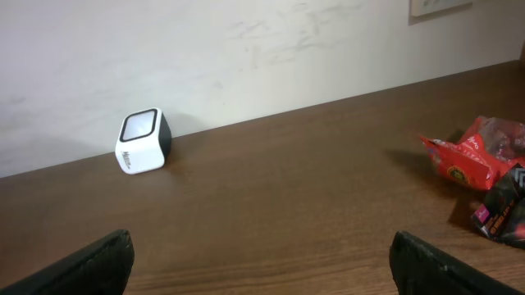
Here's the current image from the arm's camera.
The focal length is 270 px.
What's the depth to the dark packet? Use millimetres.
253
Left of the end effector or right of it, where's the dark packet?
right
